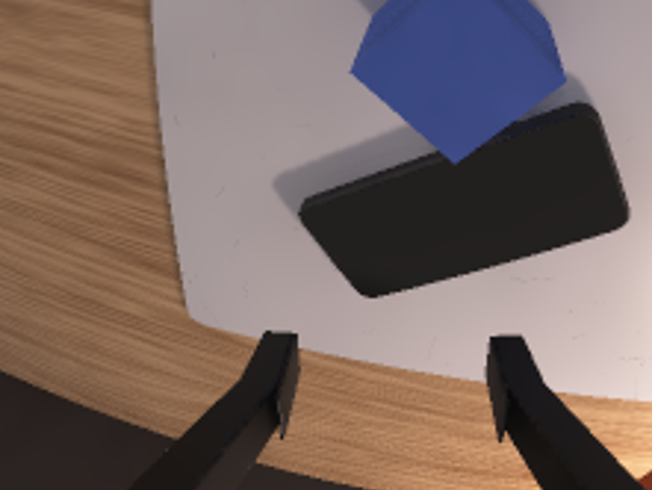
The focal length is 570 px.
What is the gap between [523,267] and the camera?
28.1 cm

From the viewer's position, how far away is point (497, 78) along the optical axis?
162mm

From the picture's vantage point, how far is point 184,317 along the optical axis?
38.3cm

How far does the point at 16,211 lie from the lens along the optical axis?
0.348 metres

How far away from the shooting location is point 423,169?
0.242 meters

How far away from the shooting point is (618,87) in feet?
0.661

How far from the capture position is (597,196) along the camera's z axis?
23.1 centimetres

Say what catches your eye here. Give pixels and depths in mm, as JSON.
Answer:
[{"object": "phone", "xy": [473, 205], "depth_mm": 249}, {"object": "cube", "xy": [458, 51], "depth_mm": 159}]
